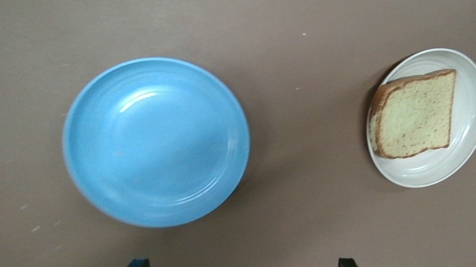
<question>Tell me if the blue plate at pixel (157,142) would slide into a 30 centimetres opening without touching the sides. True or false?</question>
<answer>true</answer>
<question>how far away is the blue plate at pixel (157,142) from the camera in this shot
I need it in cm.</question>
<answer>37.2 centimetres</answer>
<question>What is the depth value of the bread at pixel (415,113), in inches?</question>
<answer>16.7 inches</answer>
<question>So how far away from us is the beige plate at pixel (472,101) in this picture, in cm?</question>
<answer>45.5 centimetres</answer>
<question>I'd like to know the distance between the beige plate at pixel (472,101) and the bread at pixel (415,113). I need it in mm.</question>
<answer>105 millimetres</answer>
